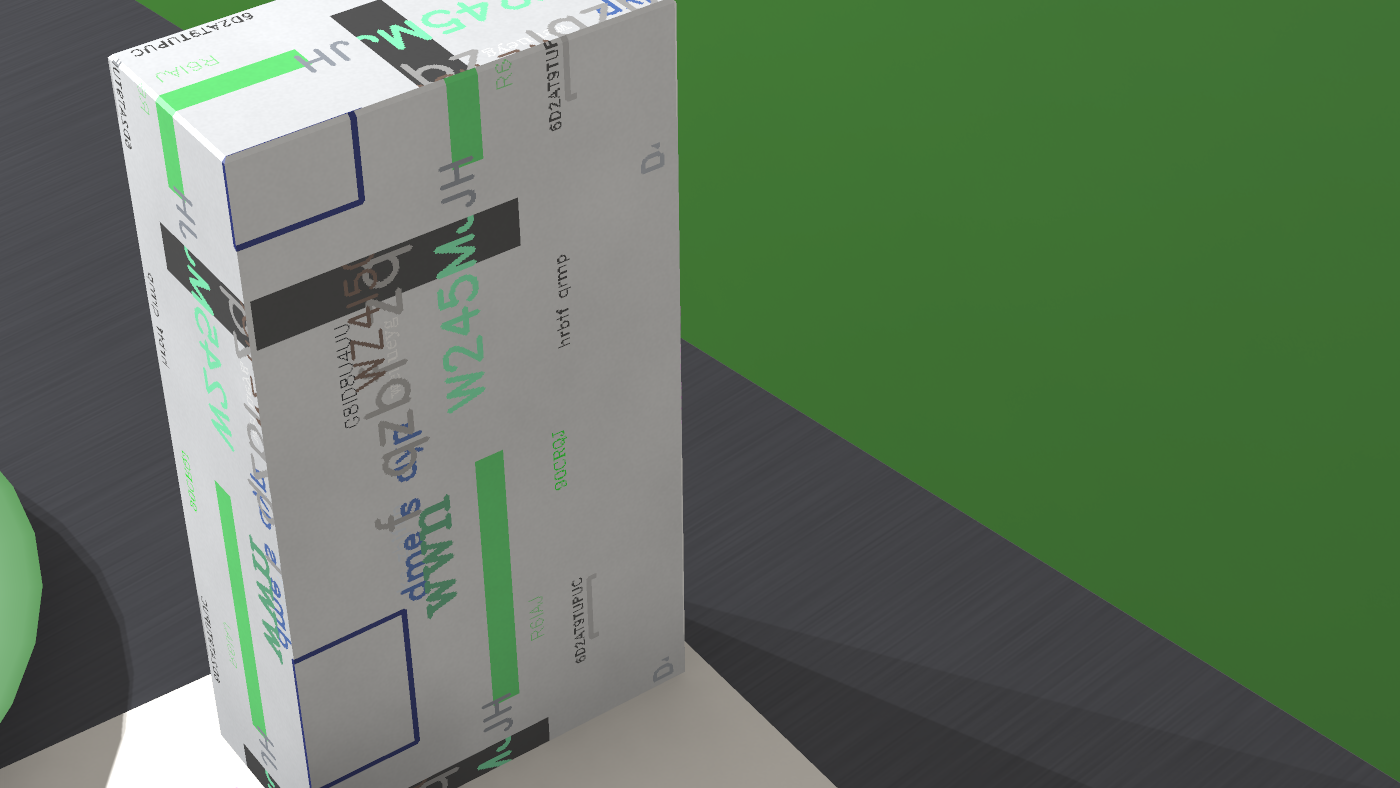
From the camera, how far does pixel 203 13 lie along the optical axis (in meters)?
1.02

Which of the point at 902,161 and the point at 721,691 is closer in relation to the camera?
the point at 721,691

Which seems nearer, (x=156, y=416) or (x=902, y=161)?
(x=156, y=416)

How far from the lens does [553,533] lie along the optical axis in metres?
0.52

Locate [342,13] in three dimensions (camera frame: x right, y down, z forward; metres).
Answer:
(-0.065, -0.069, 0.466)

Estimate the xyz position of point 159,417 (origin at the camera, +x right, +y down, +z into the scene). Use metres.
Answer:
(-0.136, 0.006, 0.649)

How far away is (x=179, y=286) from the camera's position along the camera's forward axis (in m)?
0.47

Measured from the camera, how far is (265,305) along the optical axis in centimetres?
44.8

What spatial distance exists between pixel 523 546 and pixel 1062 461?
0.27m

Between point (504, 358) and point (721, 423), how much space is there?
6.41 inches

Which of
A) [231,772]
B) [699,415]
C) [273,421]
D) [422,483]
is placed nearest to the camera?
[273,421]

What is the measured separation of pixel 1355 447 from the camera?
0.66 m

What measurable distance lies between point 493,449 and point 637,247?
4.8 cm

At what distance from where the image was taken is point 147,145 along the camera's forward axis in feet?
1.49

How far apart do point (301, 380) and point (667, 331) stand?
8.4 centimetres

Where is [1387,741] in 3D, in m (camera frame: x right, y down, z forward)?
(0.187, 0.094, 0.698)

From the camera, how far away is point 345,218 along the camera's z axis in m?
0.45

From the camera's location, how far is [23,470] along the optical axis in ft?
2.08

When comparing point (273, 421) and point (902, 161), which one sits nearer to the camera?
point (273, 421)

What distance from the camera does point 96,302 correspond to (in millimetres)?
689

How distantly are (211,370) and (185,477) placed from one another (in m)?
0.04

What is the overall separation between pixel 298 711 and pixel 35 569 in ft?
0.34

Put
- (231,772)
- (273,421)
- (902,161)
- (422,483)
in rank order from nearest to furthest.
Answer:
(273,421) → (422,483) → (231,772) → (902,161)
